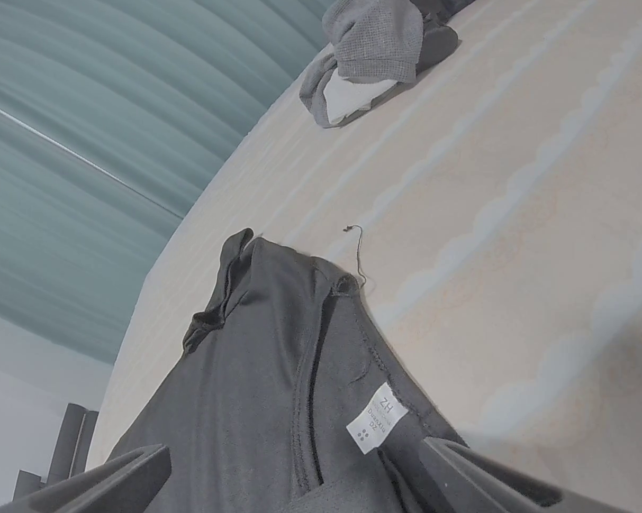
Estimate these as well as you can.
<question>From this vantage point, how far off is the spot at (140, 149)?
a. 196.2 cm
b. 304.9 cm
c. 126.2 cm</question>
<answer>c</answer>
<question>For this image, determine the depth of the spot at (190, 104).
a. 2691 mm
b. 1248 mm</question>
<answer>b</answer>
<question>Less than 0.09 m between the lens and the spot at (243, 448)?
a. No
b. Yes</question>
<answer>a</answer>
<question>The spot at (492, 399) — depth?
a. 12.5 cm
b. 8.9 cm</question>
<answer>b</answer>
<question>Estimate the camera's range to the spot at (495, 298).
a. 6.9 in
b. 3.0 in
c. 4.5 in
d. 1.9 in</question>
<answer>c</answer>
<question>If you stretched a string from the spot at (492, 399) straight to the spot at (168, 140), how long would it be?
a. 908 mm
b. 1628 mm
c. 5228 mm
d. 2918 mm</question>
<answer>b</answer>
